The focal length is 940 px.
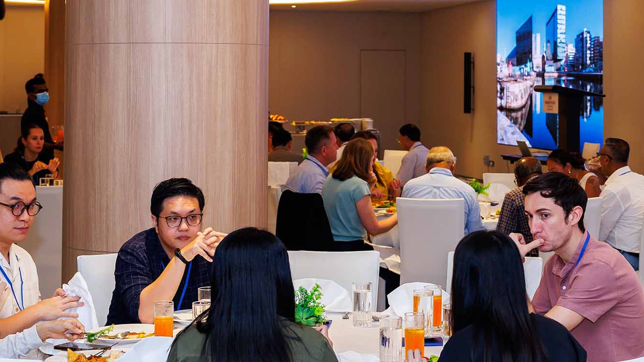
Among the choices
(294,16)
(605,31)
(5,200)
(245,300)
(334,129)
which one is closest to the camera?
(245,300)

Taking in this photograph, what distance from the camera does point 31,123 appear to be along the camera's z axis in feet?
26.1

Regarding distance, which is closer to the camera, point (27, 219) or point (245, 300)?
point (245, 300)

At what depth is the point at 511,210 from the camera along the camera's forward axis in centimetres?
570

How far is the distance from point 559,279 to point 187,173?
206cm

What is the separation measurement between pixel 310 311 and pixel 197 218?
2.80 ft

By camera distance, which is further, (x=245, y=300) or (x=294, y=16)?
(x=294, y=16)

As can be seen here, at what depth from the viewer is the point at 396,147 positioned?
19.4 meters

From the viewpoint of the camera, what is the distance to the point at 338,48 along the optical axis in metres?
19.0

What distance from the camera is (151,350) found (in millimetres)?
2711

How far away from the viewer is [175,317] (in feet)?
11.3

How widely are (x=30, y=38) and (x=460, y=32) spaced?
846 centimetres

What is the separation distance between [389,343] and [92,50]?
2435mm

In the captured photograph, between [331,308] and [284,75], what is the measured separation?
1536cm

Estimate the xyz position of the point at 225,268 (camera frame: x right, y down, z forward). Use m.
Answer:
(-0.24, 0.21, 2.31)

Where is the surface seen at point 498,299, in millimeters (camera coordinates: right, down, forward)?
(449, 302, 2388)

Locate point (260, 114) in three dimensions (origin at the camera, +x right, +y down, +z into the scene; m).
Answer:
(-0.31, -0.34, 4.80)

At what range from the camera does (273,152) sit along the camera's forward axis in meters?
9.68

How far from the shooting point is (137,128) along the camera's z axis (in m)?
4.60

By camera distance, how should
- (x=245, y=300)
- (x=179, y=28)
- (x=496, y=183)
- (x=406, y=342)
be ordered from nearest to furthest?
(x=245, y=300) → (x=406, y=342) → (x=179, y=28) → (x=496, y=183)

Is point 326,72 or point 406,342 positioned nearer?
point 406,342

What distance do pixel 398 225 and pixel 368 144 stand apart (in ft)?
1.87

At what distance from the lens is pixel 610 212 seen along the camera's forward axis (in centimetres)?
628
